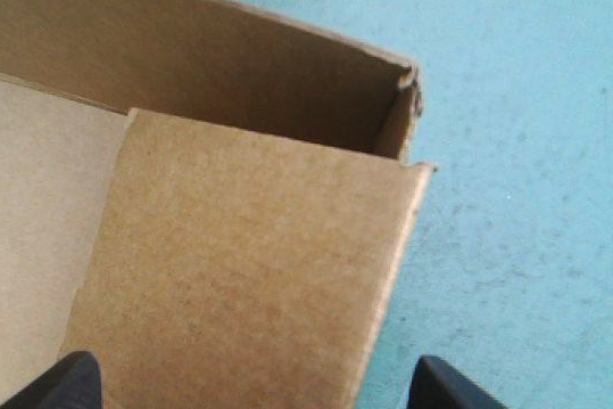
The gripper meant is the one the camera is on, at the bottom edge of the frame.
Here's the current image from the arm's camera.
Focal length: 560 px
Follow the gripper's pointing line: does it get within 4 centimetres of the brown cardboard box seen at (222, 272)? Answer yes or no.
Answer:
yes
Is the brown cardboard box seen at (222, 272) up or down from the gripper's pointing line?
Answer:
up
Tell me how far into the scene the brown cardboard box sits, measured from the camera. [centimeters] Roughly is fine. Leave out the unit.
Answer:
13
